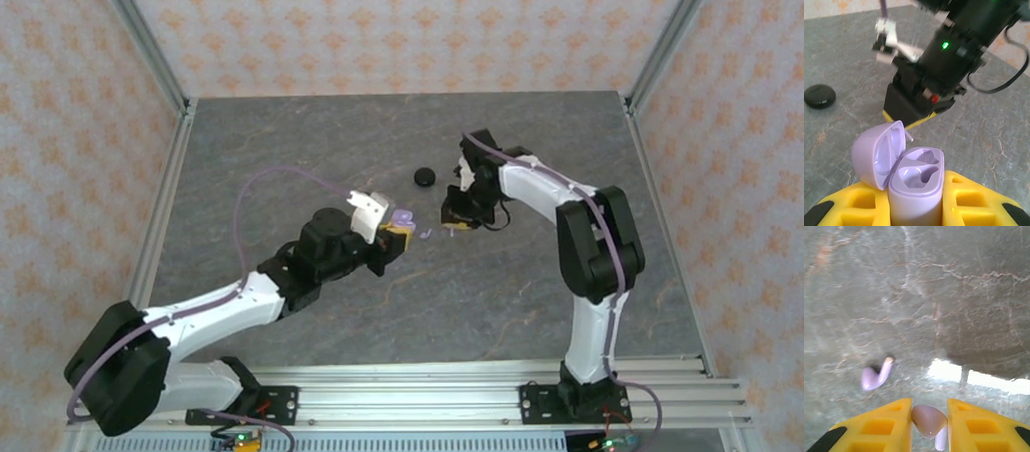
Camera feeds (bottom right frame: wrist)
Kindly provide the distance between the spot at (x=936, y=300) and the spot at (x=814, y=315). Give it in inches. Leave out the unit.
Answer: 4.1
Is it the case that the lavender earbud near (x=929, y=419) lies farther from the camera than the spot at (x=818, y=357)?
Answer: Nope
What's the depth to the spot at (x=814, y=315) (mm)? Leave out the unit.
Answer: 149
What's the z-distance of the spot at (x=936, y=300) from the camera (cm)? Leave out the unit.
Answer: 9.9
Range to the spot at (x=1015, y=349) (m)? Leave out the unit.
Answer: 0.089
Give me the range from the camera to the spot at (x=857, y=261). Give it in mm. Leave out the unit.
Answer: 113
